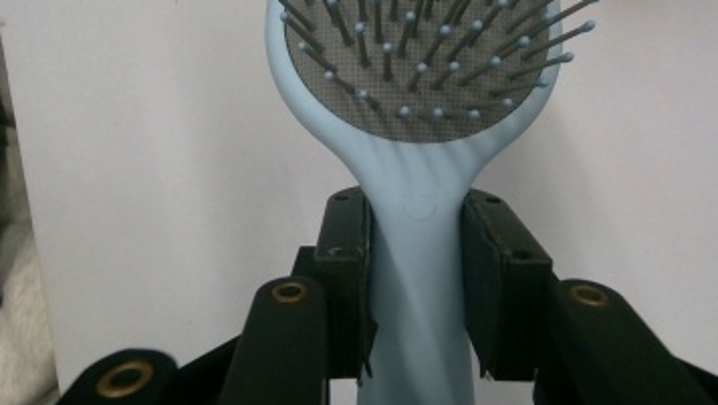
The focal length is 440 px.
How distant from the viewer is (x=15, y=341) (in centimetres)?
23.5

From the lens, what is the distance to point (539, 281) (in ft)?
0.233

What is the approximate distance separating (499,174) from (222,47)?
0.146 m

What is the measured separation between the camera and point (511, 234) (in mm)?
80

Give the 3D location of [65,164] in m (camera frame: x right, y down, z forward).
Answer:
(-0.130, -0.017, 0.195)

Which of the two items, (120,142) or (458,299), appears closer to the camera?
(458,299)

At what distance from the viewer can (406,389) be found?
0.276 feet

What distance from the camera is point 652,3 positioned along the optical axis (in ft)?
0.768

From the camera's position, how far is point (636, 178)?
209mm

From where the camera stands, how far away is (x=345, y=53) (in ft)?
0.309

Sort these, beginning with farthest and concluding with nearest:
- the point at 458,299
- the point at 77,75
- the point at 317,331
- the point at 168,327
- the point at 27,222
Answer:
1. the point at 27,222
2. the point at 77,75
3. the point at 168,327
4. the point at 458,299
5. the point at 317,331

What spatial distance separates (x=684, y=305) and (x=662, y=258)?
22mm

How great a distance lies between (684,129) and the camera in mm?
217

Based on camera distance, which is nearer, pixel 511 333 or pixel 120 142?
pixel 511 333

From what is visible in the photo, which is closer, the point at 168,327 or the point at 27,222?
the point at 168,327

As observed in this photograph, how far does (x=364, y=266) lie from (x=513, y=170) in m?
0.151

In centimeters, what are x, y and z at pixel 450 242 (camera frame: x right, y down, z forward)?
(1.9, 0.8, 9.3)

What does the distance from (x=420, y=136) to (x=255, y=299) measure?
5.1 centimetres

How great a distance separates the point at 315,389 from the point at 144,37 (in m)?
0.214

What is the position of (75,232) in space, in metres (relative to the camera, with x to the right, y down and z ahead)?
(-0.121, 0.013, 0.189)

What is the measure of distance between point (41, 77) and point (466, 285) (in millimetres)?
217

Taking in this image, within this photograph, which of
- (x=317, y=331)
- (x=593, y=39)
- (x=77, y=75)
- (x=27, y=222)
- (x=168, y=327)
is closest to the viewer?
(x=317, y=331)

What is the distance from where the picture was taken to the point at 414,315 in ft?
0.287
